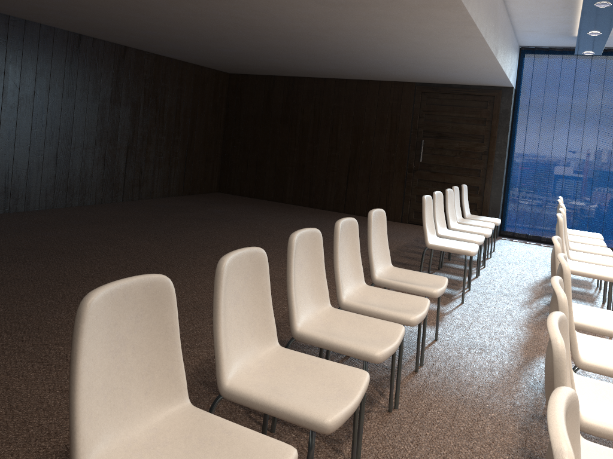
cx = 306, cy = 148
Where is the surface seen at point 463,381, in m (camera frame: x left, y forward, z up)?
(-0.93, 3.13, -1.39)

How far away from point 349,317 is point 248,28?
3.86 meters

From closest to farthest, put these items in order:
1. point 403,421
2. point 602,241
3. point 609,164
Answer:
1. point 403,421
2. point 602,241
3. point 609,164

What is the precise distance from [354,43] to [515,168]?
13.7ft

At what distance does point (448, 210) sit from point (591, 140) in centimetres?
356

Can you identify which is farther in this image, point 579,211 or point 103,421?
point 579,211

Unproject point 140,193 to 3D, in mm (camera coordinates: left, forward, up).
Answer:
(2769, 8777, -750)

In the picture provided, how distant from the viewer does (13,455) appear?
6.79ft

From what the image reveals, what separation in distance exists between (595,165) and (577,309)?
5600mm

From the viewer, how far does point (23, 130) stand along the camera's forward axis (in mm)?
6736

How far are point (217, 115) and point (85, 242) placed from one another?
523cm

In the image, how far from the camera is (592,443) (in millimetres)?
1694

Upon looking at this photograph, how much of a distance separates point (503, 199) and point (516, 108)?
4.99 ft

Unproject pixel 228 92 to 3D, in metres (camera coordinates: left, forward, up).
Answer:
(1.60, 10.74, 1.14)

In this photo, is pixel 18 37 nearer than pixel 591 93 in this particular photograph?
Yes

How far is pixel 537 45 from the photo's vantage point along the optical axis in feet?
27.4

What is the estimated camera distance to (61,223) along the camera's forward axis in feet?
20.9

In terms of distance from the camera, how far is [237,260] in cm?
203

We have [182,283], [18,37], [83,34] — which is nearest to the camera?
[182,283]

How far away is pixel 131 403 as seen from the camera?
1542 mm

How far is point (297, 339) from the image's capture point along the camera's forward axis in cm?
240

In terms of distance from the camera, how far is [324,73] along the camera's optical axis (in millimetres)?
9191

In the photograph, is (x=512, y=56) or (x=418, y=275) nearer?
(x=418, y=275)
